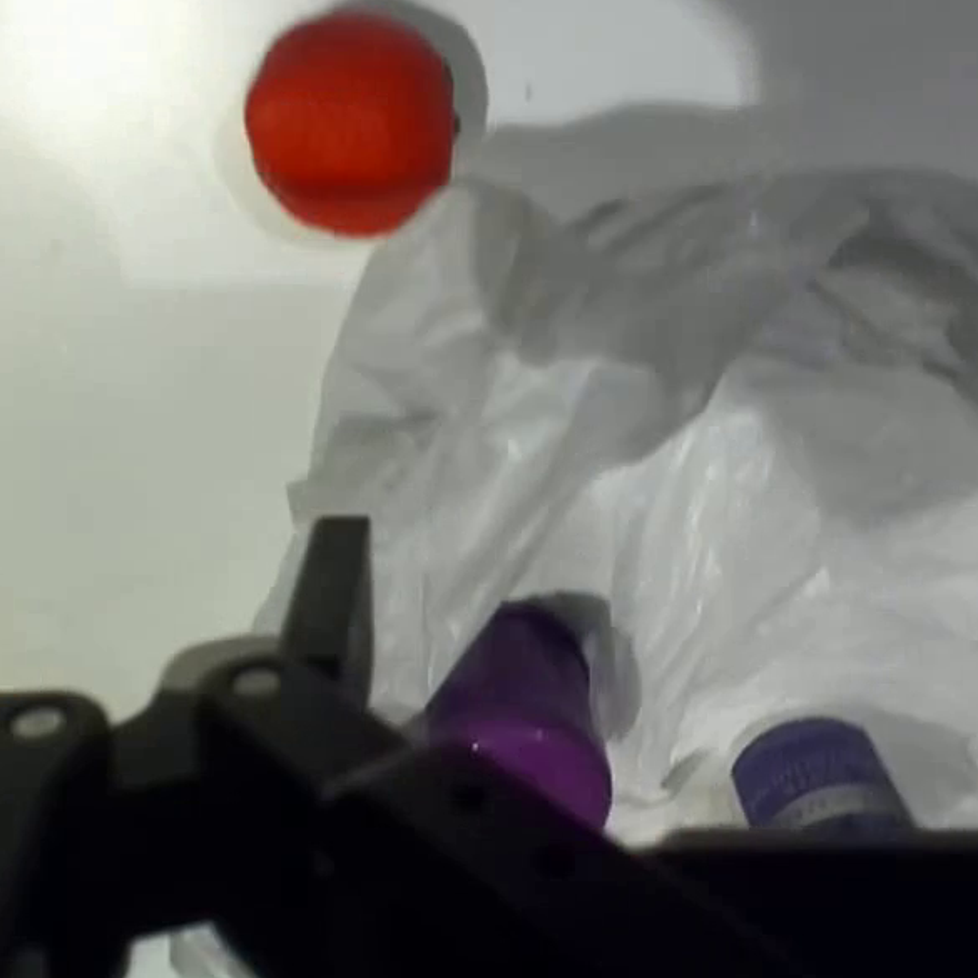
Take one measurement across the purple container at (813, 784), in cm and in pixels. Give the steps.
True size ≈ 4.2 cm
Edge pixels: (733, 777), (888, 777)
Size in the image = 888 - 733 = 155 px
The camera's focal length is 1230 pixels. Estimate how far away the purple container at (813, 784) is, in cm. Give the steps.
Distance = focal length × true size / size in the image = 1230 × 4.2 / 155 = 33.3 cm
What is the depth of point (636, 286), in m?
0.242
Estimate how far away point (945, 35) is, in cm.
28.5
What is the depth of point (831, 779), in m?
0.319
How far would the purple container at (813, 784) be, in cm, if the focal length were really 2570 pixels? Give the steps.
Distance = focal length × true size / size in the image = 2570 × 4.2 / 155 = 69.6 cm
